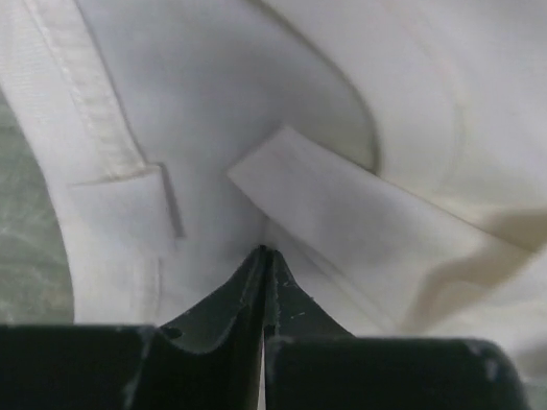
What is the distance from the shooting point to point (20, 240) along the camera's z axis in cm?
13.1

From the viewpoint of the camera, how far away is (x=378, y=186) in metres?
0.138

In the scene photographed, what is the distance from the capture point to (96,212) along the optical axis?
0.128 m

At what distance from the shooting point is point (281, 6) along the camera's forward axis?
4.12 inches

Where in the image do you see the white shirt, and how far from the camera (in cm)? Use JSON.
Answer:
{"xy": [389, 93], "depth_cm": 12.2}

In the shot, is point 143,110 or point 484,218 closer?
point 143,110

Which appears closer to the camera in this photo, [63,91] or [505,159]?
[63,91]

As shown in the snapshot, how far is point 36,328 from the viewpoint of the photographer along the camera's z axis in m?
0.035

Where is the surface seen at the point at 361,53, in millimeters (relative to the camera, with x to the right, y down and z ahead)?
(25, -43, 115)

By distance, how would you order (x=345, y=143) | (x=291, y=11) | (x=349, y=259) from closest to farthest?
(x=291, y=11)
(x=345, y=143)
(x=349, y=259)

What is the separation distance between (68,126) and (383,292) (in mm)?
125

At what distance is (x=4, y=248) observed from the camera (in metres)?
0.132

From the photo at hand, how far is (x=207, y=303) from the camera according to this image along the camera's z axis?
0.094m

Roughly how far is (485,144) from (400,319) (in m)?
0.079

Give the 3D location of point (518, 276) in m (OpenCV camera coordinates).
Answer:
(0.093, 0.027, 0.151)

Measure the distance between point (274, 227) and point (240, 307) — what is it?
5.5 centimetres

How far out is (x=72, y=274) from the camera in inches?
5.55

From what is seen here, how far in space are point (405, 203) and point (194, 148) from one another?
0.075 metres
